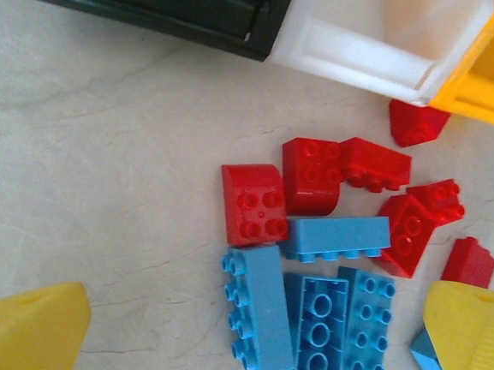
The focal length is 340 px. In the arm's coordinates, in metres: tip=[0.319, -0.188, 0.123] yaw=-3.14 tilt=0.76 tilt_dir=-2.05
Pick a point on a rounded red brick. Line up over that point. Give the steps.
Rounded red brick: at (251, 203)
Going straight down, the gripper lands at: (179, 270)
Error right in the picture ≈ 0.034 m
Error up in the picture ≈ 0.037 m
Picture right, in the arm's axes = (cos(yaw), sin(yaw)) = (cos(-3.14), sin(-3.14)) = (-1.000, -0.002)
Picture up, in the arm's axes = (-sin(yaw), cos(yaw)) = (0.002, -1.000)
Move = error right × picture right + error up × picture up = 0.034 × (-1.000, -0.002) + 0.037 × (0.002, -1.000) = (-0.034, -0.037) m
Goal = tip + move = (0.319, -0.188) + (-0.034, -0.037) = (0.285, -0.225) m
Distance to move = √((-0.034)² + (-0.037)²) = 0.050 m
Already lined up (within 0.02 m)? 0.050 ≥ 0.02, so no
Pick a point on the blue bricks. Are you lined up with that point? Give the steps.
Blue bricks: at (314, 316)
Going straight down, the gripper lands at: (179, 270)
Error right in the picture ≈ 0.077 m
Error up in the picture ≈ -0.027 m
Picture right, in the arm's axes = (cos(yaw), sin(yaw)) = (cos(-3.14), sin(-3.14)) = (-1.000, -0.002)
Picture up, in the arm's axes = (-sin(yaw), cos(yaw)) = (0.002, -1.000)
Move = error right × picture right + error up × picture up = 0.077 × (-1.000, -0.002) + (-0.027) × (0.002, -1.000) = (-0.077, 0.027) m
Goal = tip + move = (0.319, -0.188) + (-0.077, 0.027) = (0.242, -0.161) m
Distance to move = √((-0.077)² + 0.027²) = 0.082 m
Lined up (within 0.02 m)? 0.082 ≥ 0.02, so no
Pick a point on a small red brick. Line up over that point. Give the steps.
Small red brick: at (416, 122)
Going straight down, the gripper lands at: (179, 270)
Error right in the picture ≈ 0.159 m
Error up in the picture ≈ 0.099 m
Picture right, in the arm's axes = (cos(yaw), sin(yaw)) = (cos(-3.14), sin(-3.14)) = (-1.000, -0.002)
Picture up, in the arm's axes = (-sin(yaw), cos(yaw)) = (0.002, -1.000)
Move = error right × picture right + error up × picture up = 0.159 × (-1.000, -0.002) + 0.099 × (0.002, -1.000) = (-0.159, -0.099) m
Goal = tip + move = (0.319, -0.188) + (-0.159, -0.099) = (0.160, -0.287) m
Distance to move = √((-0.159)² + (-0.099)²) = 0.187 m
Already lined up (within 0.02 m)? 0.187 ≥ 0.02, so no
